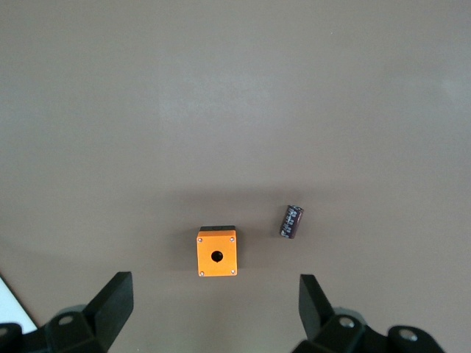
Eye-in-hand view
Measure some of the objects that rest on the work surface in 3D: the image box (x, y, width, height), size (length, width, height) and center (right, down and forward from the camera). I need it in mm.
- orange box: [196, 226, 42, 51], [82, 71, 61], [-34, 137, 549] mm
- black cylindrical capacitor: [280, 205, 24, 34], [62, 28, 26], [108, 87, 561] mm

